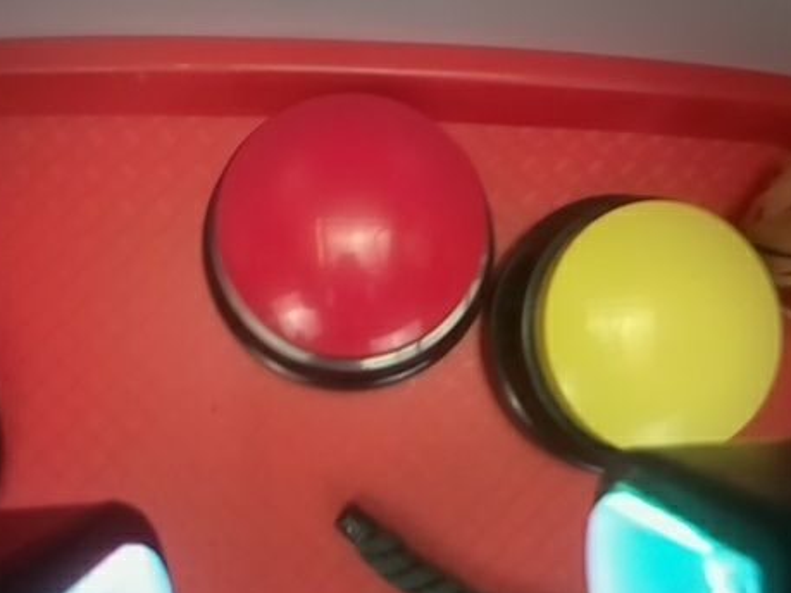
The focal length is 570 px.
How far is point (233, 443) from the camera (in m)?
0.17
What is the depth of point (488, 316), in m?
0.17
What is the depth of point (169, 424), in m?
0.17
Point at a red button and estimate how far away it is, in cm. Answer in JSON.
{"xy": [350, 226], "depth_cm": 14.2}
